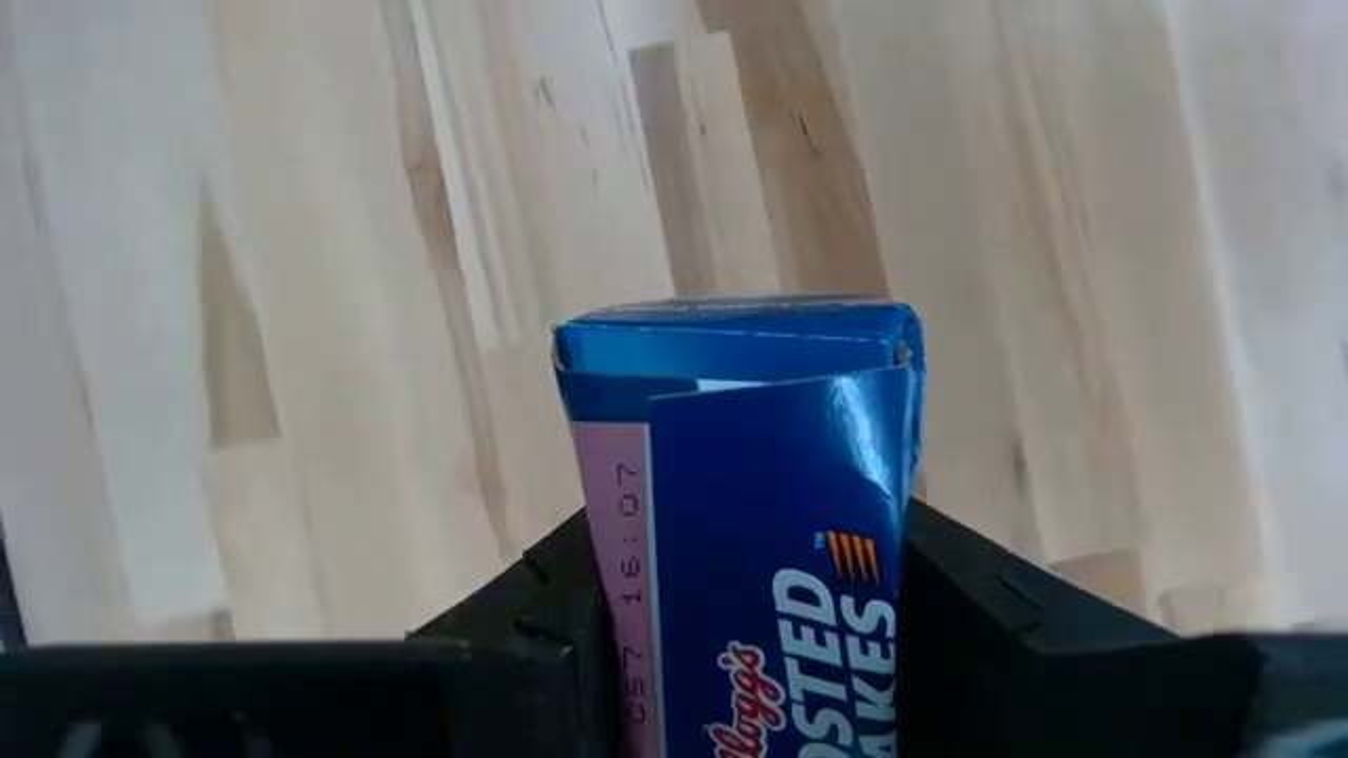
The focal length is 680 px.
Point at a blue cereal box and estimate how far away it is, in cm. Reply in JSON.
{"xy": [742, 399], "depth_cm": 6.4}
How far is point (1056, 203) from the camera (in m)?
0.28
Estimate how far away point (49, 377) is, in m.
0.30
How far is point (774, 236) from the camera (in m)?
0.29
